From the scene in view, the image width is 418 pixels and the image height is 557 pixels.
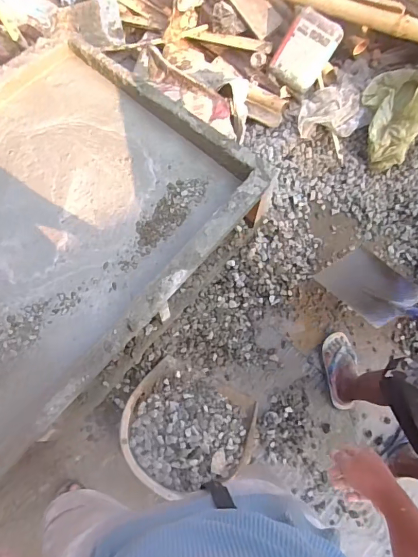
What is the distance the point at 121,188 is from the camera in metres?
1.304

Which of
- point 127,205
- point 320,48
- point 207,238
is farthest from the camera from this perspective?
point 320,48

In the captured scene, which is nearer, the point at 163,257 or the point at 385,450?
the point at 163,257

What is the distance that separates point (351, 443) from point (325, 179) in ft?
3.252

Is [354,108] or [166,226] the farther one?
[354,108]

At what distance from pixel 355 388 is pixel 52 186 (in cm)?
118.1

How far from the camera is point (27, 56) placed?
1356 millimetres

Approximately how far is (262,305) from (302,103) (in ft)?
2.519

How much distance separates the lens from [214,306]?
1.461 metres

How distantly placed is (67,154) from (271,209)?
744 mm

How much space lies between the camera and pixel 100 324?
3.882 feet

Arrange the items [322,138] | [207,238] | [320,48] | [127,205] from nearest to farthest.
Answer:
[207,238]
[127,205]
[320,48]
[322,138]

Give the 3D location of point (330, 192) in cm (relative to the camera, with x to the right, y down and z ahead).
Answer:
(48.2, -34.0, 164.4)

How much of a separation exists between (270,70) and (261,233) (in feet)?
1.994

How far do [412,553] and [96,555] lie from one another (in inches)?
14.61

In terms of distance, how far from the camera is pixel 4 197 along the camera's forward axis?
4.134ft

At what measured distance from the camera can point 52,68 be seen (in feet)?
4.518

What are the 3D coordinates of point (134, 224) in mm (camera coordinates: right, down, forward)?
(-235, -168, 1275)

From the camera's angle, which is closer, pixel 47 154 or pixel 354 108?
pixel 47 154

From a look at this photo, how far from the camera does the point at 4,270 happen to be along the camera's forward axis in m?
1.187

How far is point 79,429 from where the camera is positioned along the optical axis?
1.289 metres

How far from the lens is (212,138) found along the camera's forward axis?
1.273 metres

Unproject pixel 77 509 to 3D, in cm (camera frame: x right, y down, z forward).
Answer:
(-21.9, 38.8, 66.2)
